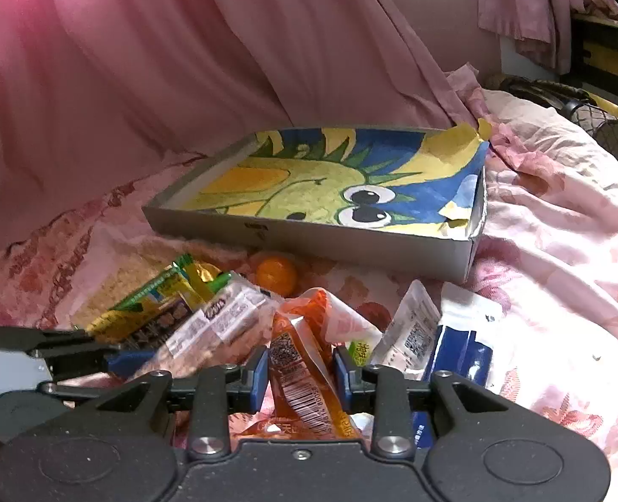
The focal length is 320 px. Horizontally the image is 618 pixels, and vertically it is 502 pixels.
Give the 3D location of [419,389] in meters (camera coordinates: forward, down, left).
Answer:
(0.084, 0.041, -0.033)

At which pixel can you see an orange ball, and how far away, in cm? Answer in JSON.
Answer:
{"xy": [277, 271], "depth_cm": 24.9}

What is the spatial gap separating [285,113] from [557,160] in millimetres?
495

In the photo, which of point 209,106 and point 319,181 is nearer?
point 319,181

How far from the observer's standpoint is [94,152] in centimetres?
55.5

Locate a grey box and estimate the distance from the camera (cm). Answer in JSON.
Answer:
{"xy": [319, 241], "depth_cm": 24.3}

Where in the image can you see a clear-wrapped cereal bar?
[217, 324]

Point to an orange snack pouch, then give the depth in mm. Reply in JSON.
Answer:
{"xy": [298, 367], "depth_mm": 125}

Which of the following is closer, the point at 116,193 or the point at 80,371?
the point at 80,371

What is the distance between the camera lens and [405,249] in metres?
0.21

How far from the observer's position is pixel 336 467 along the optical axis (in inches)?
1.91

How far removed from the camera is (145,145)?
589 mm

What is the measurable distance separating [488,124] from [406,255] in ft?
0.81

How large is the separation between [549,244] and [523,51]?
64.5 cm

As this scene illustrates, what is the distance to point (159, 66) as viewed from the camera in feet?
1.58

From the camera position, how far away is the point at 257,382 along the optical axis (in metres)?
0.09

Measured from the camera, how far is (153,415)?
0.06 m

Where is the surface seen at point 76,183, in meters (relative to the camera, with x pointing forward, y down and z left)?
(0.531, -0.155, 0.487)

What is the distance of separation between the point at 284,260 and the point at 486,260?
0.575 ft

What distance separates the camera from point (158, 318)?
0.700 feet
